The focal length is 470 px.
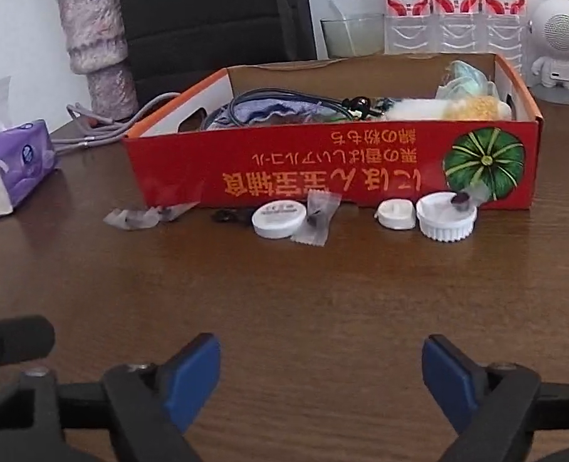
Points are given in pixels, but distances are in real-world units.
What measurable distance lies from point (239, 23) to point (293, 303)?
0.426 m

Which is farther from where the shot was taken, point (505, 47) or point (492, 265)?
point (505, 47)

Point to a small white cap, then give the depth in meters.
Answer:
[396, 215], 0.320 meters

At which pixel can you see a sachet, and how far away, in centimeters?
[318, 223], 33.3 centimeters

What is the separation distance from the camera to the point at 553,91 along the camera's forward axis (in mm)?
512

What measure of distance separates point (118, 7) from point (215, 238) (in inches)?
19.85

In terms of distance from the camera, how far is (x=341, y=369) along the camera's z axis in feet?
0.740

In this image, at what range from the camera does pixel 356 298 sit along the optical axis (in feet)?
0.880

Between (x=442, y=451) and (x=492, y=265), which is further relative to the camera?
(x=492, y=265)

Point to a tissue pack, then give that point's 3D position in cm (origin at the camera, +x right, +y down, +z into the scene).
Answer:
(2,173), at (-32.1, -6.4, 45.5)

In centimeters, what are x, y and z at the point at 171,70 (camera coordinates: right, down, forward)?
(-16.6, -23.1, 63.3)

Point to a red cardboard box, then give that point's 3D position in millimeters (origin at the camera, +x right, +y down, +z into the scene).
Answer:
[340,170], at (41, -44, 338)

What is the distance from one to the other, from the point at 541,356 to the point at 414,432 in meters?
0.078

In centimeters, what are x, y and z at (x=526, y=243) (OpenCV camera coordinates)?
(16.0, 0.9, 28.1)

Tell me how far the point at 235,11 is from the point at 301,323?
0.451 m

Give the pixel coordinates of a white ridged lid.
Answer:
(447, 218)

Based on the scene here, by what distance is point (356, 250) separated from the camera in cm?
30.8

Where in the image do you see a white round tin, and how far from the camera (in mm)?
(281, 220), 340 mm

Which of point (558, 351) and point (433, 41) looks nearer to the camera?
point (558, 351)

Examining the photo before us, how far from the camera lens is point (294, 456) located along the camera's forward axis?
0.614 feet

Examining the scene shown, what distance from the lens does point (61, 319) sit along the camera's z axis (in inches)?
11.76

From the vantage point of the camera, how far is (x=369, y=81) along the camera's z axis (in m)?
0.511

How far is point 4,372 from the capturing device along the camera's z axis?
0.258m
